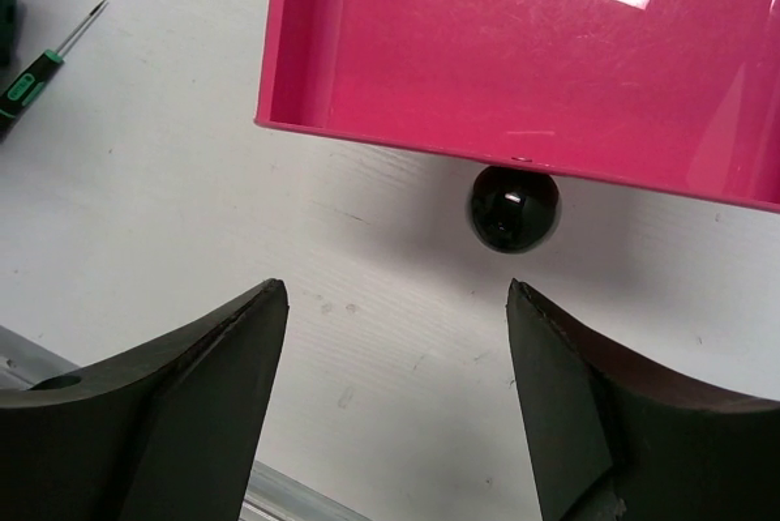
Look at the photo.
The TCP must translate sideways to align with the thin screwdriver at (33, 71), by 0.25 metres left.
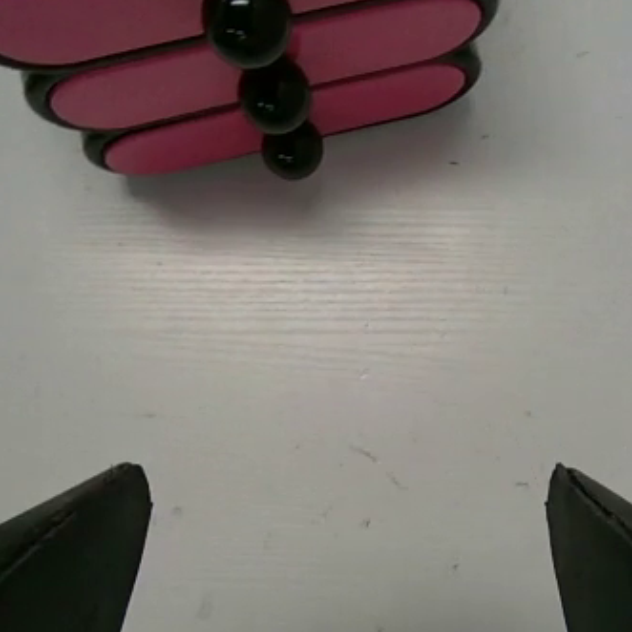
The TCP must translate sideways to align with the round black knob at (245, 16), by 0.04 metres left.
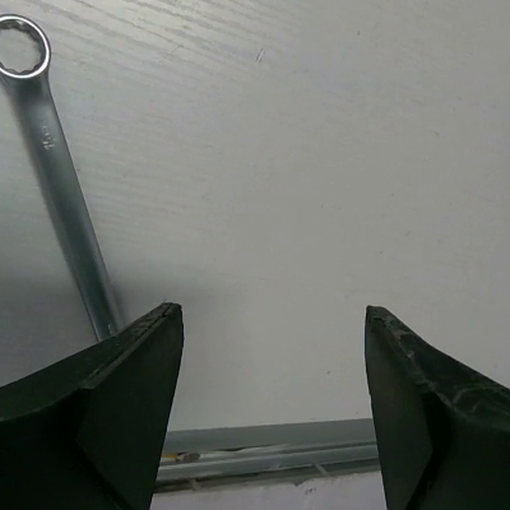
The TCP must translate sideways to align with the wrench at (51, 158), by 0.09 metres left.
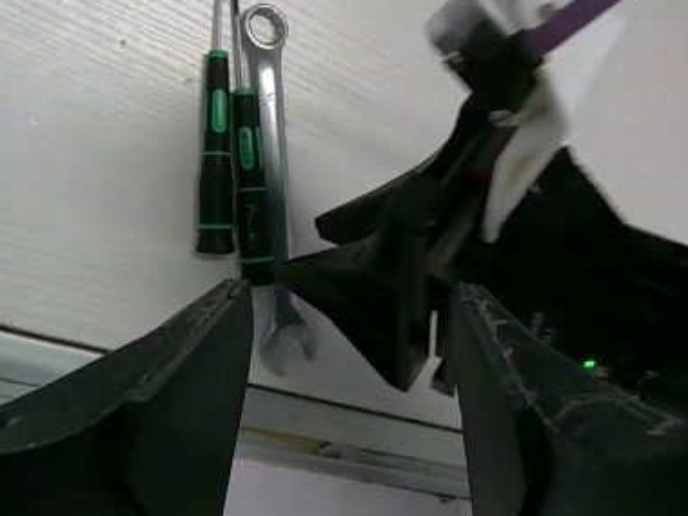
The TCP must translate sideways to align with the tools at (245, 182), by 0.06 metres left.
